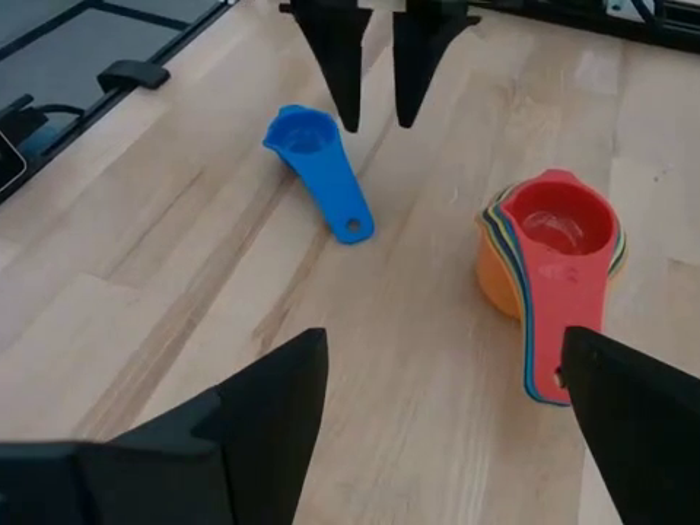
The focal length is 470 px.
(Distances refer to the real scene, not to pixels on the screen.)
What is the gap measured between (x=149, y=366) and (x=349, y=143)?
21.9 cm

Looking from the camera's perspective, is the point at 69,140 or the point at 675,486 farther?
the point at 69,140

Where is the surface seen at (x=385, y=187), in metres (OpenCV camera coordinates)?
(0.028, -0.056, 0.355)

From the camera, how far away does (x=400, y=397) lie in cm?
25.9

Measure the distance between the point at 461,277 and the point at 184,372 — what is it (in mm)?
175

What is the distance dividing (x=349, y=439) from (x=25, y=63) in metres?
2.102

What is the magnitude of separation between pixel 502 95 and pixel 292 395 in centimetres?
40.9

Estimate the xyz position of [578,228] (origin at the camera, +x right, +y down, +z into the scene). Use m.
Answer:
(0.131, -0.020, 0.260)

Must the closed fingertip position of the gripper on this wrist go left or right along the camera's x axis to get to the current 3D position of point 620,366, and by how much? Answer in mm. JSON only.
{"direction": "right", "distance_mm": 26}

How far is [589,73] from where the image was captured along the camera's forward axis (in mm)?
441

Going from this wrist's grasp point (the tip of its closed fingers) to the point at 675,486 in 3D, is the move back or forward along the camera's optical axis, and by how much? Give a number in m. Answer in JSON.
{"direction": "back", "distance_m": 0.043}

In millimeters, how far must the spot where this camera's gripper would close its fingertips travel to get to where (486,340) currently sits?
182

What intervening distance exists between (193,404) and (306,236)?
0.853ft

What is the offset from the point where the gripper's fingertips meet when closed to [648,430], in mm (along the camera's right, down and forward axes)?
(26, 7, -37)

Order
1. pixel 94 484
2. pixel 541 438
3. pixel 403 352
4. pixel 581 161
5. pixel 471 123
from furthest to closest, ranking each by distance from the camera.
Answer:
pixel 471 123 → pixel 581 161 → pixel 403 352 → pixel 541 438 → pixel 94 484

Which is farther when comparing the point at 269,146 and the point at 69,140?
the point at 69,140

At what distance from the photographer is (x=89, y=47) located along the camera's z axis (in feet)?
6.128

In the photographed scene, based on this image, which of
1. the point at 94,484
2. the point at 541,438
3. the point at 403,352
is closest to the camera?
the point at 94,484

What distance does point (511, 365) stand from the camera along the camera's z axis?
10.51 inches

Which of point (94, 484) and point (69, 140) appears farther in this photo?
point (69, 140)

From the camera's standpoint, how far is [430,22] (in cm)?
27.4

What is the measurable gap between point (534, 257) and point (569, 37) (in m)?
0.371

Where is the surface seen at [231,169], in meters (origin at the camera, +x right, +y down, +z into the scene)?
(-0.089, -0.070, 0.370)

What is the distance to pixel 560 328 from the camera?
0.211 meters

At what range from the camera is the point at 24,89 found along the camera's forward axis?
1718mm

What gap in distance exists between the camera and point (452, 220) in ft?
1.096

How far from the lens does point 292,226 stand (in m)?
0.334
